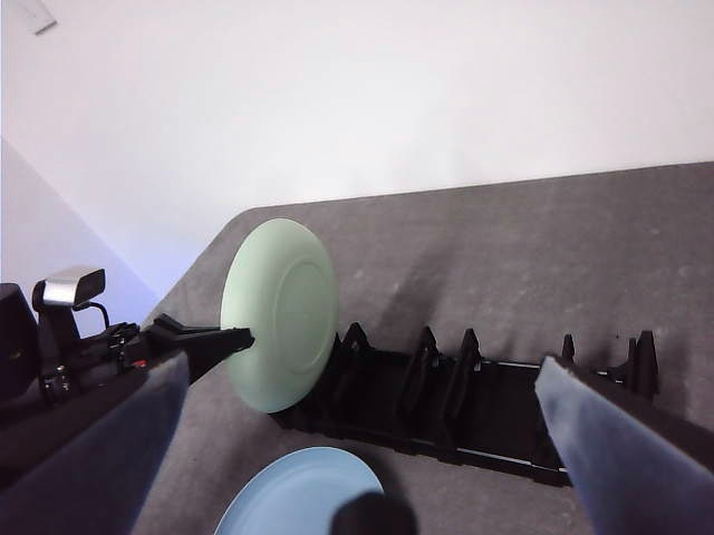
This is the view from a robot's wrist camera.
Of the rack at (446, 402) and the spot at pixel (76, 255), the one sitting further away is the spot at pixel (76, 255).
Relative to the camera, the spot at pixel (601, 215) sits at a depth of 0.661 metres.
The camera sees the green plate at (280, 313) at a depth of 0.475 metres.
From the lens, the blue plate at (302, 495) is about 0.546 metres away.
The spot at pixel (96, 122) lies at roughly 1.126 metres from the camera.
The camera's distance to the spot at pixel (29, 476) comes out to 0.074 metres.
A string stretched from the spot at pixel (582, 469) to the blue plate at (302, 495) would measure 0.494 metres.
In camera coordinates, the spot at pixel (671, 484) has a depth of 0.085 metres.
